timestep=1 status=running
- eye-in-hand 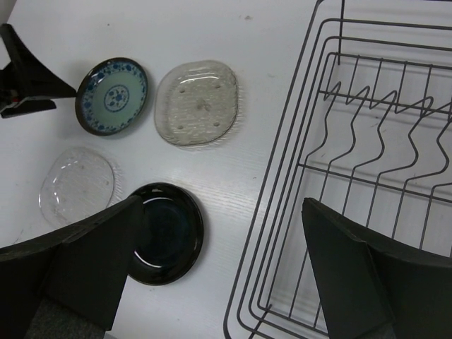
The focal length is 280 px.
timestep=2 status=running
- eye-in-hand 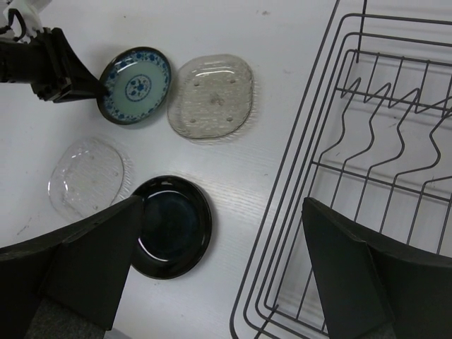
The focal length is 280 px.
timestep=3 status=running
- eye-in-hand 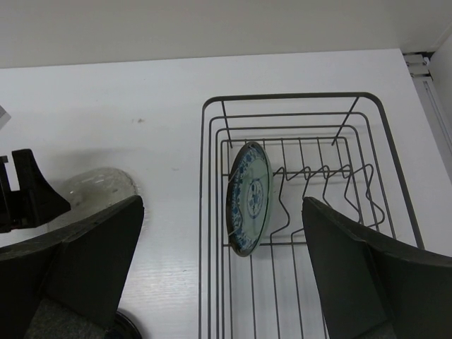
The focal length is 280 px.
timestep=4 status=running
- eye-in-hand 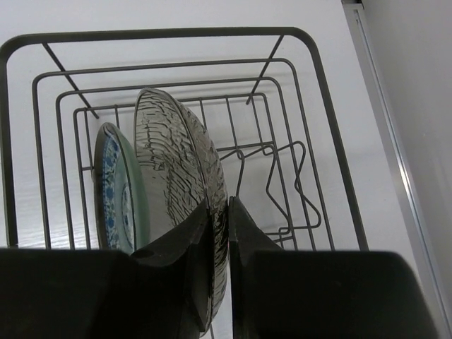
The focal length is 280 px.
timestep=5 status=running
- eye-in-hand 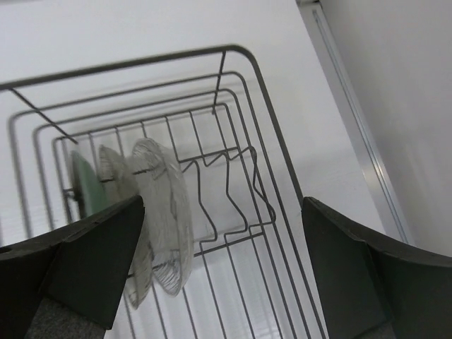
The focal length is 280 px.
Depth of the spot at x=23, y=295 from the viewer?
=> 65 millimetres
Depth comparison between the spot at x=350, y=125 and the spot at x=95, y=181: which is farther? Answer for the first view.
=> the spot at x=95, y=181
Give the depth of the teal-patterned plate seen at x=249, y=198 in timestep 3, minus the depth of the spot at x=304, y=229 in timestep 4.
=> 52 millimetres
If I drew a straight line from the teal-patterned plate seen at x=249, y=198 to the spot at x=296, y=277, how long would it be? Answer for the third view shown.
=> 136 millimetres
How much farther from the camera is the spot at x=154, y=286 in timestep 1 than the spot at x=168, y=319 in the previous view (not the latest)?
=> 352 millimetres
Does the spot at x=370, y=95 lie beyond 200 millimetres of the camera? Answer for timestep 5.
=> yes
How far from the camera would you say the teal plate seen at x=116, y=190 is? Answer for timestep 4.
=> 258 millimetres
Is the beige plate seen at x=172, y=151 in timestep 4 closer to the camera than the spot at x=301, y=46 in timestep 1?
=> yes
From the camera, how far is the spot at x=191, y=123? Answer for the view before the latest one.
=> 146 millimetres
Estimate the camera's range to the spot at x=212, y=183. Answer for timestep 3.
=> 457 millimetres
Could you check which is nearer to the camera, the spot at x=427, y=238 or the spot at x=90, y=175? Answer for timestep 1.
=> the spot at x=427, y=238
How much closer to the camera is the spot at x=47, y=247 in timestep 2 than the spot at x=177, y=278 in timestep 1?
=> 327 millimetres
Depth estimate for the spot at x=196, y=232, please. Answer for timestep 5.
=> 338 millimetres
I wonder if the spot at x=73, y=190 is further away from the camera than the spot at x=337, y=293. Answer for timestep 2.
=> yes
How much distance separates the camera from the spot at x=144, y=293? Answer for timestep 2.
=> 410 millimetres
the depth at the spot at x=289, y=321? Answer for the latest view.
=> 334 millimetres
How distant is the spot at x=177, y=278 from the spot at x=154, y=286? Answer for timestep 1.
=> 39 millimetres
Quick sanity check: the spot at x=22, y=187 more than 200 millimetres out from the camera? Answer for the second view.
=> yes
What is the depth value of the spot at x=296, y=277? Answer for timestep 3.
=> 396 millimetres
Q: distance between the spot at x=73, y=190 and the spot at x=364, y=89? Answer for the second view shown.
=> 499 millimetres
